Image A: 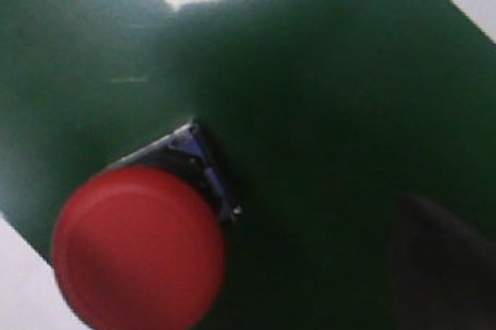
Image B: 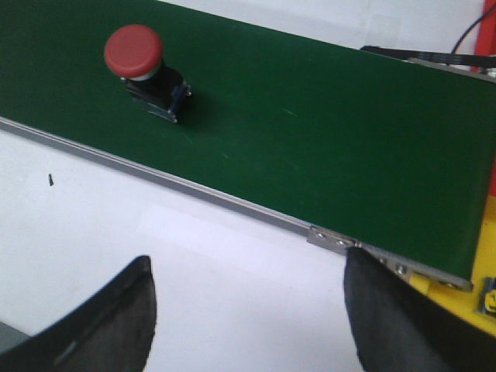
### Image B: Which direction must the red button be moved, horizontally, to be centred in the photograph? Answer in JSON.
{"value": "right"}

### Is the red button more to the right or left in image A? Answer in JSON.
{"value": "left"}

